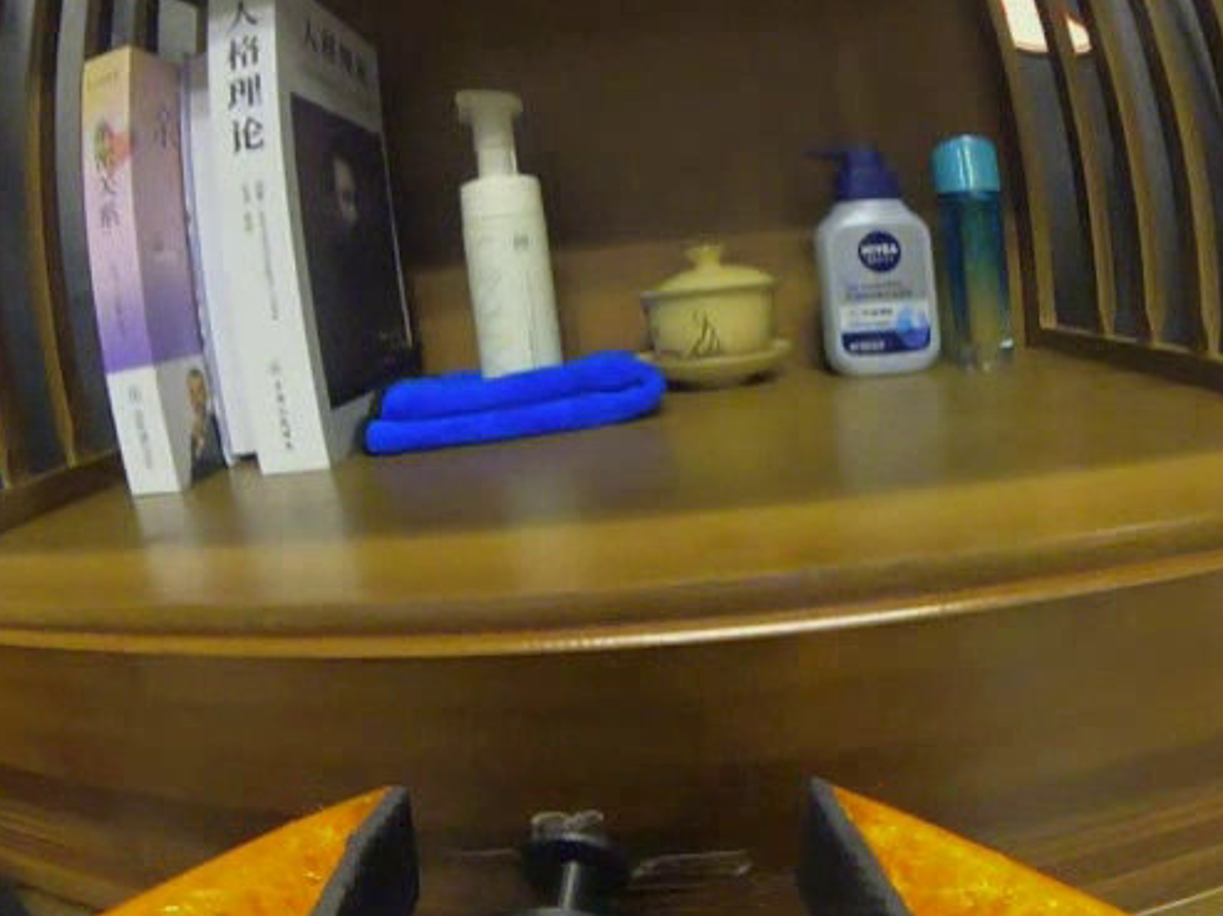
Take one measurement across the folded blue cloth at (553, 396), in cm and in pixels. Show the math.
True span ≈ 13.6 cm
Edge pixels: (367, 423), (664, 381)
Apparent span = √((664 − 367)² + (423 − 381)²) = 300 px
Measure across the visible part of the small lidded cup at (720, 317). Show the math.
True span ≈ 6.7 cm
Edge pixels: (647, 321), (775, 315)
Apparent span = √((775 − 647)² + (321 − 315)²) = 128 px
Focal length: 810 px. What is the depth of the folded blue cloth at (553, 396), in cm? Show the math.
Distance from the camera = focal length × true span ÷ apparent span = 810 × 13.6 ÷ 300 = 36.7 cm
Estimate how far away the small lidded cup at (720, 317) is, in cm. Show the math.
Distance from the camera = focal length × true span ÷ apparent span = 810 × 6.7 ÷ 128 = 42.4 cm
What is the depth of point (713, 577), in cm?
17.1
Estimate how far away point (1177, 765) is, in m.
0.161
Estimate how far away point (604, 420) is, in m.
0.359
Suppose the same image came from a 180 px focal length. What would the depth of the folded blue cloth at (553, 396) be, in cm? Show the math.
Distance from the camera = focal length × true span ÷ apparent span = 180 × 13.6 ÷ 300 = 8.2 cm
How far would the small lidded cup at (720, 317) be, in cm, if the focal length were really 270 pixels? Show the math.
Distance from the camera = focal length × true span ÷ apparent span = 270 × 6.7 ÷ 128 = 14.1 cm
